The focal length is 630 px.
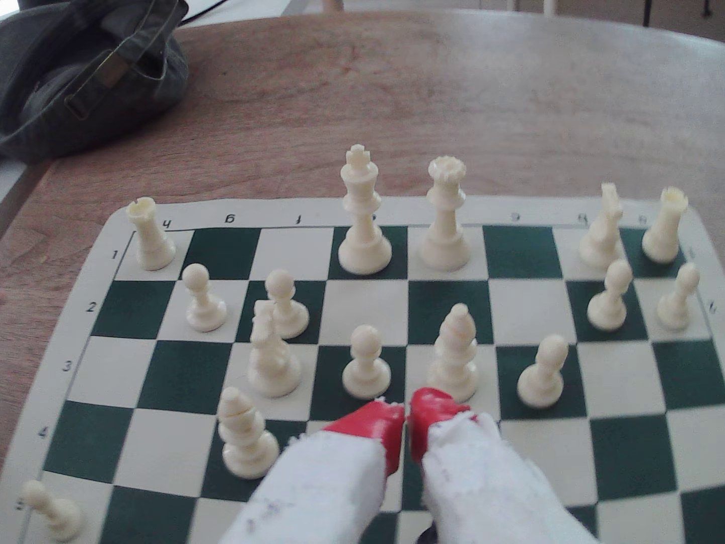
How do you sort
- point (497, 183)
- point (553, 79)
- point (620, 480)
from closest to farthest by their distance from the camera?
point (620, 480)
point (497, 183)
point (553, 79)

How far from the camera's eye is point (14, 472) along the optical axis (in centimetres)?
21.6

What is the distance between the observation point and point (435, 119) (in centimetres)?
38.2

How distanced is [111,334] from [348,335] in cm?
11.2

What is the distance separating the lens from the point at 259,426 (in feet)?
0.688

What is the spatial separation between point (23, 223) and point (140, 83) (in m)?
0.119

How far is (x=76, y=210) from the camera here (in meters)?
0.339

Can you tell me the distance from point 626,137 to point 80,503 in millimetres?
372

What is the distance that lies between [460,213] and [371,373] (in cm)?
11.3

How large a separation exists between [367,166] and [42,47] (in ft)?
0.928

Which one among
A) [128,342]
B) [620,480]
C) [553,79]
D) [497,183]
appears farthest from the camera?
[553,79]

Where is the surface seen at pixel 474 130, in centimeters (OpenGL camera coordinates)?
(6.9, 8.8, -37.2)

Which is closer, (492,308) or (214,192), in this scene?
(492,308)

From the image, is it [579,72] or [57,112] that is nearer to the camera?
[57,112]

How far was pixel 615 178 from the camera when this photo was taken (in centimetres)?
33.6

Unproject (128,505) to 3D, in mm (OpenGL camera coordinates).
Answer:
(-90, -90, -210)

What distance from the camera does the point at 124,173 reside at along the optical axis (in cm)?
36.2

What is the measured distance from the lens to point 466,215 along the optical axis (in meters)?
0.315

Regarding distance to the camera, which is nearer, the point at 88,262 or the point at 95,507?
the point at 95,507

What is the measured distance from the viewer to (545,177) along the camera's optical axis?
0.336 m

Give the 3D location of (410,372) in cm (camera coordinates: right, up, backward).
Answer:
(1.9, -4.1, -25.2)

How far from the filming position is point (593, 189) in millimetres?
329

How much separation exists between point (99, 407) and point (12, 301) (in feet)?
0.329
